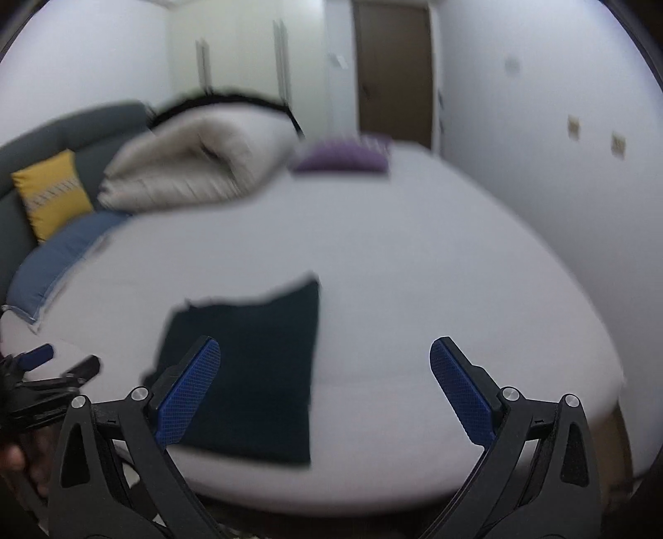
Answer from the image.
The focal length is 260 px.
Need depth of the spot at (407, 379) from the camera.
(A) 0.292 m (B) 0.627 m
Answer: (A)
what is distance of the spot at (466, 463) to the camera
(A) 0.386 m (B) 0.188 m
Answer: (B)
How much extra distance from the camera does the spot at (277, 251) have compared with the spot at (287, 360)?
(A) 0.716 m (B) 0.265 m (C) 0.435 m (D) 0.161 m
Answer: (B)
How far is it from the spot at (287, 360) over to the spot at (277, 251)?
(A) 0.311 m (B) 0.148 m
Answer: (A)
Say the depth of the spot at (190, 290).
(A) 0.474 m (B) 0.274 m
Answer: (A)
